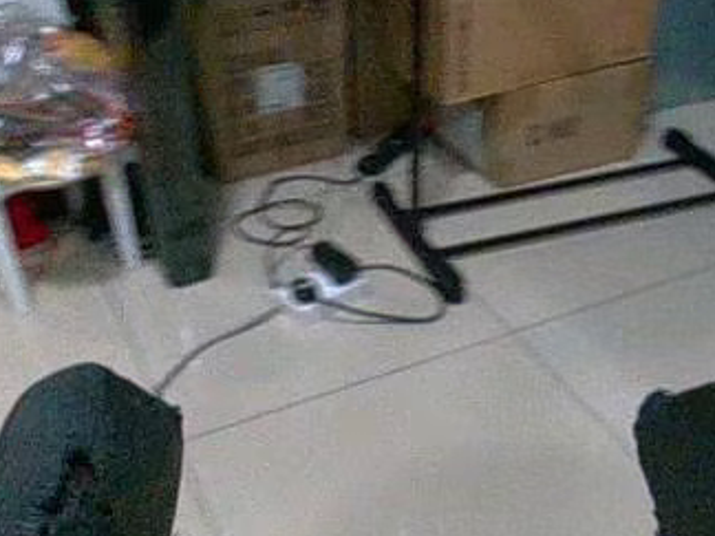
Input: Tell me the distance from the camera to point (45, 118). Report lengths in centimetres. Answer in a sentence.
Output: Point (45, 118) lies at roughly 128 cm from the camera.
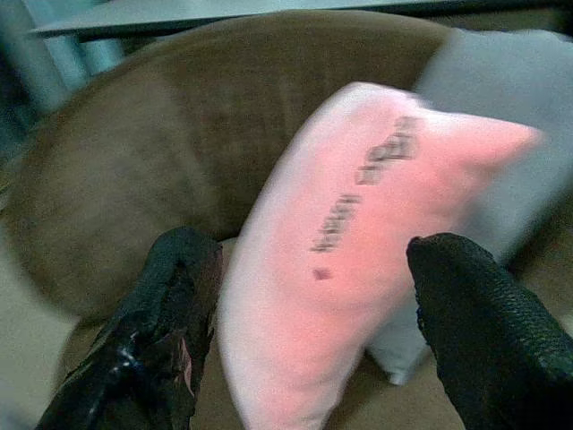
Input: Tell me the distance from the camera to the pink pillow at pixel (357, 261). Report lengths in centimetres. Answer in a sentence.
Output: The pink pillow at pixel (357, 261) lies at roughly 33 cm from the camera.
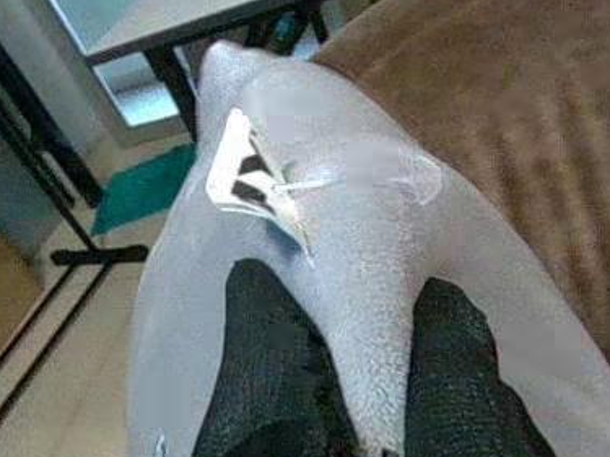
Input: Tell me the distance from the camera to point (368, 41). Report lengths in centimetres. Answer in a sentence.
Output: Point (368, 41) lies at roughly 53 cm from the camera.
